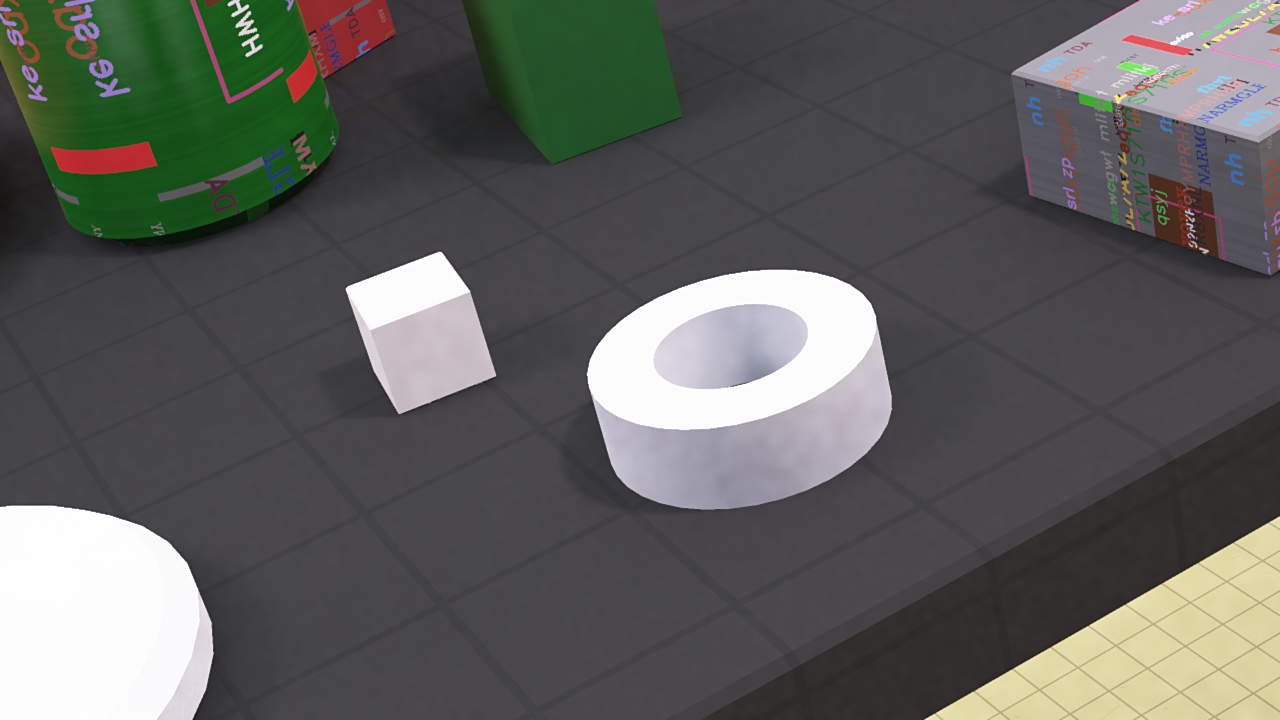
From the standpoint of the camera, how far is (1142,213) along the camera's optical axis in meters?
0.456

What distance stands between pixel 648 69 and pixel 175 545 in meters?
0.193

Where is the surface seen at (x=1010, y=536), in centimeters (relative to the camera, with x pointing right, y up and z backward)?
(6.7, -3.2, -38.1)

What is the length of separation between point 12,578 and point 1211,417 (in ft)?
0.766

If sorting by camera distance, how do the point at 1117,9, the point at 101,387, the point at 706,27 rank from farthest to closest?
the point at 706,27
the point at 1117,9
the point at 101,387

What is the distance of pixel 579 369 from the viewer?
0.466 m

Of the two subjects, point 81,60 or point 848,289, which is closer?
point 848,289

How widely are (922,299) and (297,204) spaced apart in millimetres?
199

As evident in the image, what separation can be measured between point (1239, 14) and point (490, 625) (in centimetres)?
21.8

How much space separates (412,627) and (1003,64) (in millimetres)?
243

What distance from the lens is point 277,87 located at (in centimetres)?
56.6

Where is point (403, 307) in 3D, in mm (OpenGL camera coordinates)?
(-52, 11, -459)

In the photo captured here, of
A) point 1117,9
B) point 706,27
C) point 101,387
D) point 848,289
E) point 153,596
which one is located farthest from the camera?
point 706,27

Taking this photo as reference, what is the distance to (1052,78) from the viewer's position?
461mm

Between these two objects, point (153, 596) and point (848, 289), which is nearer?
point (153, 596)

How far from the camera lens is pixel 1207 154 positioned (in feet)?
1.413

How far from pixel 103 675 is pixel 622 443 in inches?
4.24

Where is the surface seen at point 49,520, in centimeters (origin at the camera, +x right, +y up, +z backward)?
(-12.0, -3.3, -42.7)

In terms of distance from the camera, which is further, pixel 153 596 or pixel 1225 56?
pixel 1225 56

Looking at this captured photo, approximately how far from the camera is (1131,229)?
1.516 ft

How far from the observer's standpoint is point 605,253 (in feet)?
1.677

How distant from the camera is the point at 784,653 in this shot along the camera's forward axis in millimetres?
366

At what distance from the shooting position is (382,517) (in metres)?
0.433
